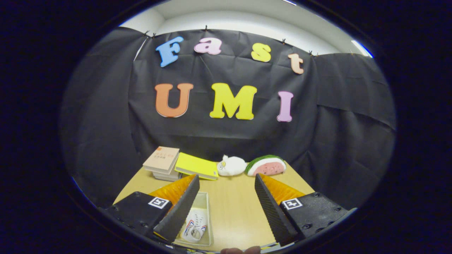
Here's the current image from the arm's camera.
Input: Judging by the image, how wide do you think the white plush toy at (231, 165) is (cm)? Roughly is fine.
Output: Approximately 19 cm.
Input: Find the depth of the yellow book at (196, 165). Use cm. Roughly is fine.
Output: Approximately 62 cm.
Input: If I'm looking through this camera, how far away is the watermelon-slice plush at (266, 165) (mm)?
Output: Approximately 682 mm.
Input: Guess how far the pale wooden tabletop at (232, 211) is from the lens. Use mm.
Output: Approximately 388 mm.
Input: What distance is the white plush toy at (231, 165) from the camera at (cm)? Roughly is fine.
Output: Approximately 68 cm.
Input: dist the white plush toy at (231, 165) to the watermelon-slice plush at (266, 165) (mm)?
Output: Approximately 230 mm.
